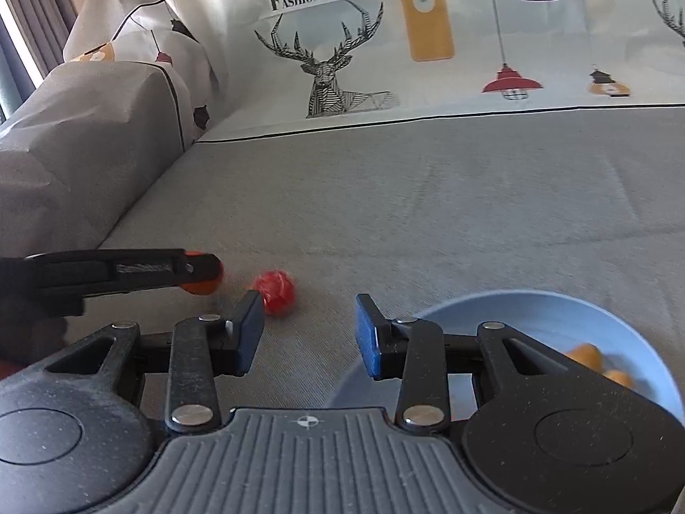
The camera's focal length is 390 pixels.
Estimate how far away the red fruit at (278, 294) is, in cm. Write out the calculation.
Physical size ≈ 3.4 cm
Endpoints: (264, 271), (289, 311)
Size in pixels = √((289 - 264)² + (311 - 271)²) = 47 px
Depth = focal length × physical size / size in pixels = 390 × 3.4 / 47 = 28.2 cm
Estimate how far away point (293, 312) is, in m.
0.276
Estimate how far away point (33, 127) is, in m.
0.330
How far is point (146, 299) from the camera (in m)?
0.318
